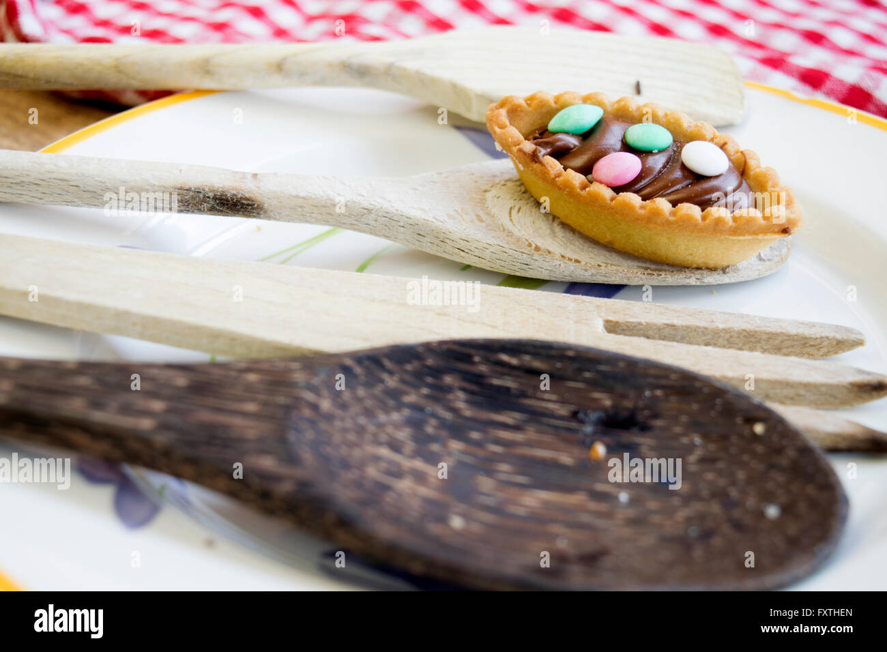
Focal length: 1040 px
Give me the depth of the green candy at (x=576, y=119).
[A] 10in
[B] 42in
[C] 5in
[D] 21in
[A]
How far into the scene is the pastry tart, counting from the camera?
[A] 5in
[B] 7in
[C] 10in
[C]
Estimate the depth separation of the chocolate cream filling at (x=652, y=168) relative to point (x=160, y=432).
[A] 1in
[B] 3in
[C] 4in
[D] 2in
[B]
